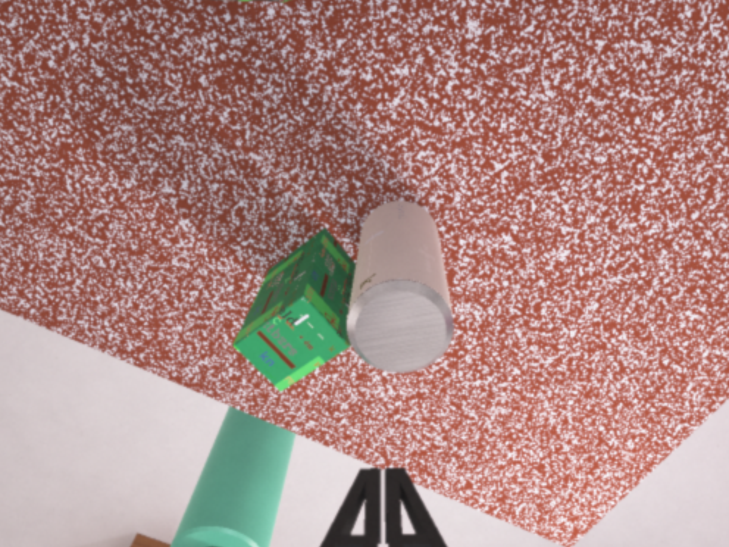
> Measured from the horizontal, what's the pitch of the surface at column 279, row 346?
~0°
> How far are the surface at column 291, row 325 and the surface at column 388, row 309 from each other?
~65 millimeters
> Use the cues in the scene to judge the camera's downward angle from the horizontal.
~66°
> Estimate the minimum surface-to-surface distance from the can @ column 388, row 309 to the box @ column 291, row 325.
~11 millimeters
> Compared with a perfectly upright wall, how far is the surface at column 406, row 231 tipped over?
~0°
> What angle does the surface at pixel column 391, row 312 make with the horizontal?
~0°
